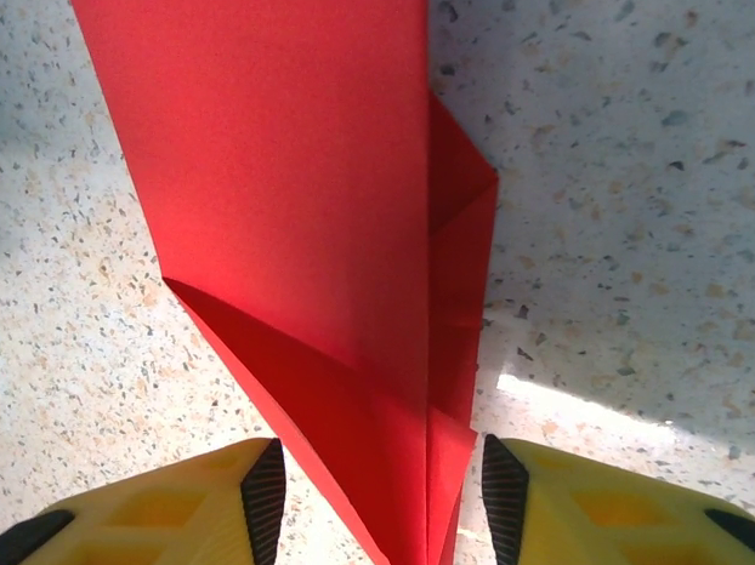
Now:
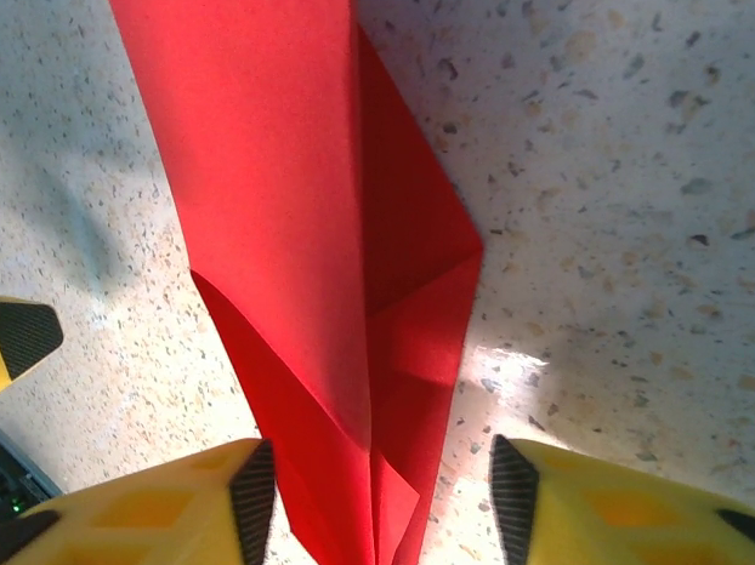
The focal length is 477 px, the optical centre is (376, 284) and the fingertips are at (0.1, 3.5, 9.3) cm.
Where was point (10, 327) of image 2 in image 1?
out of view
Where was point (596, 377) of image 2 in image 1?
[583, 302]
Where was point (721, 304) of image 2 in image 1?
[693, 223]
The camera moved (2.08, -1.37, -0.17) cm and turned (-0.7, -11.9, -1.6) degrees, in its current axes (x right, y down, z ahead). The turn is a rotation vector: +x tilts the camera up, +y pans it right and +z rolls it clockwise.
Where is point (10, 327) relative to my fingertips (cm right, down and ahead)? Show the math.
Match in image 1: out of view, so can't triangulate
Depth by eye ~ 16.1 cm
Right of the camera ~ -12.6 cm
Down from the camera ~ 1.5 cm
Offset = (right, down, depth) - fingertips = (-12.6, 1.5, 16.1) - (0.1, 3.5, 9.3) = (-12.7, -2.0, 6.8) cm
Between the fingers? no
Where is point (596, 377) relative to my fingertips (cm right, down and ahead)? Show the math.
Match in image 1: (583, 302)
Lens distortion: small
Without the rotation = (583, 302) rotated by (0.7, 11.9, 1.6) degrees = (714, 306)
Shift in x = 714 - 596 = 118 px
Pixels from centre = 714 - 376 = 338 px
Depth = (focal length * move right - pixels from centre * move ahead) / shift = (477 * 2.08 - 338 * (-0.17)) / 118 = (992.16 - (-57.46)) / 118 = 1049.62 / 118 = 8.9 cm
Right of the camera = (x - centre x) * depth / focal length = (596 - 376) * 8.9 / 477 = 4.1 cm
Down from the camera = (y - centre y) * depth / focal length = (377 - 284) * 8.9 / 477 = 1.7 cm
Offset = (right, down, depth) - fingertips = (4.1, 1.7, 8.9) - (0.1, 3.5, 9.3) = (4.0, -1.8, -0.4) cm
Between the fingers? maybe
